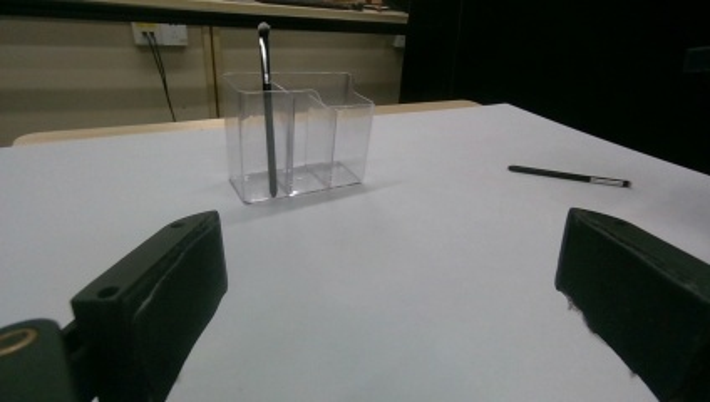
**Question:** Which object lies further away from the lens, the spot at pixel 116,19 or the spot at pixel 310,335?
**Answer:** The spot at pixel 116,19.

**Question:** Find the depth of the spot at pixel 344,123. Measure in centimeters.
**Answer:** 33.1 cm.

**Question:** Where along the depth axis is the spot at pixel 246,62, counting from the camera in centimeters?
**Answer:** 150.3 cm.

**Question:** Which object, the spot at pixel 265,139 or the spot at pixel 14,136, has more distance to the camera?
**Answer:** The spot at pixel 14,136.

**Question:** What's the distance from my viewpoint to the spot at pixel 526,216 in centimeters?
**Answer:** 36.3 cm.

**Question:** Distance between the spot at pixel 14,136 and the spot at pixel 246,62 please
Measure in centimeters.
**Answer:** 82.2 cm.

